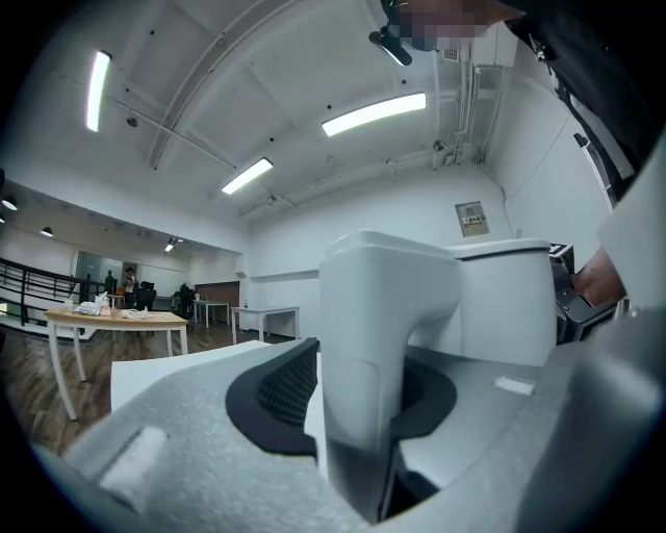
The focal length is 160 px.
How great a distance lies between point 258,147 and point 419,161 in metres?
2.56

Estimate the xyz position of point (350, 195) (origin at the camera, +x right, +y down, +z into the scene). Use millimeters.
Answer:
(248, -1214, 2674)

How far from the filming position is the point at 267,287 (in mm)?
3244

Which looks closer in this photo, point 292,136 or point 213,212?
point 292,136

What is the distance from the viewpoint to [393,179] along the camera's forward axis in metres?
2.35

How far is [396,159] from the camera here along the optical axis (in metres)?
1.99

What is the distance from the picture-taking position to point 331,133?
142.9 centimetres

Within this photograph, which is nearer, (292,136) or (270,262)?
(292,136)

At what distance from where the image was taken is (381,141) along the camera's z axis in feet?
6.38

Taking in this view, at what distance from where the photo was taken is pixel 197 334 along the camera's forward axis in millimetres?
2566

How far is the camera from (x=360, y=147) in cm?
208.2

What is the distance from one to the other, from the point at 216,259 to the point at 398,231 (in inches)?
202.50

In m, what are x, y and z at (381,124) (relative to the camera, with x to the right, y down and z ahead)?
(0.615, -1.896, 1.691)

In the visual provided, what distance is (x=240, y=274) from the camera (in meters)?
3.42

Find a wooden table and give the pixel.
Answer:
[113, 319]

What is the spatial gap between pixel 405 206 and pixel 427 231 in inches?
20.34

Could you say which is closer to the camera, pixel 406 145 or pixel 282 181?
pixel 406 145

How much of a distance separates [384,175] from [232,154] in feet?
8.52

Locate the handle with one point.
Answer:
(385, 354)
